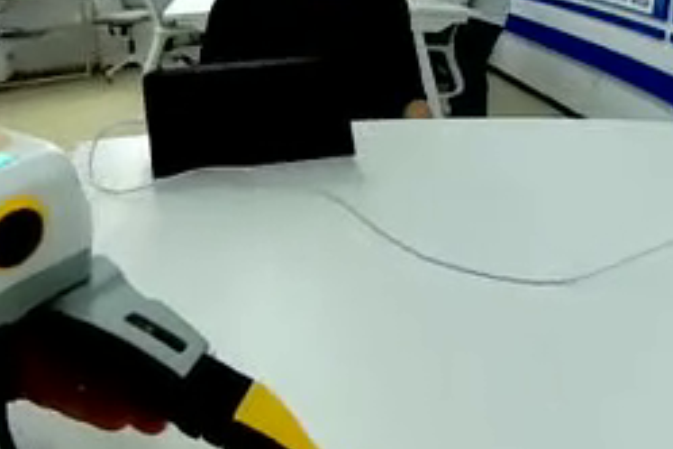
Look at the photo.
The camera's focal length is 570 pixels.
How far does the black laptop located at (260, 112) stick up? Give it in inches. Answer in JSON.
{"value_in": 4.0}
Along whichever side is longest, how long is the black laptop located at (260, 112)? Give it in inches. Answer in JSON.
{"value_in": 8.2}
